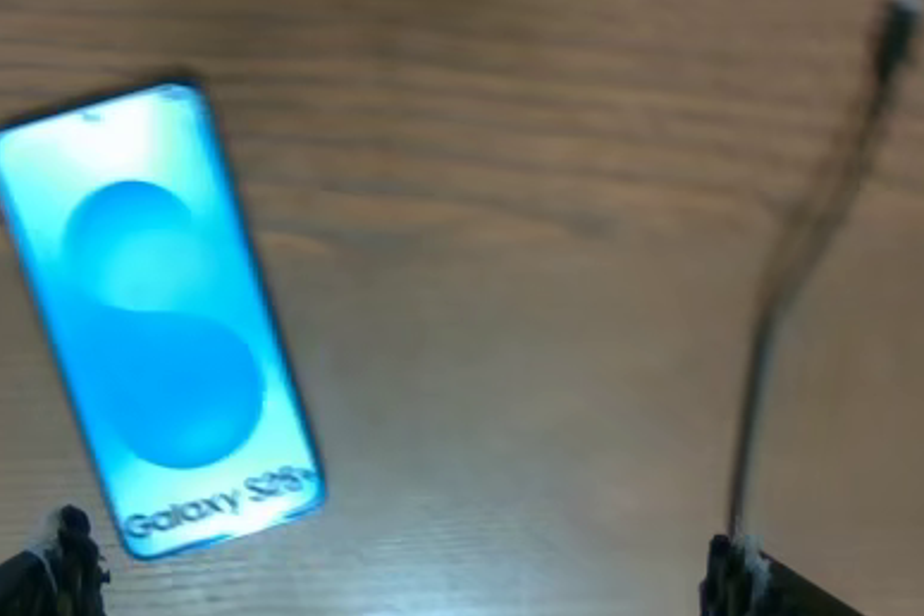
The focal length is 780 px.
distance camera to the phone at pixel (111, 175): 26 centimeters
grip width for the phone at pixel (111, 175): 7 centimeters
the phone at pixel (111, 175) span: 16 centimeters
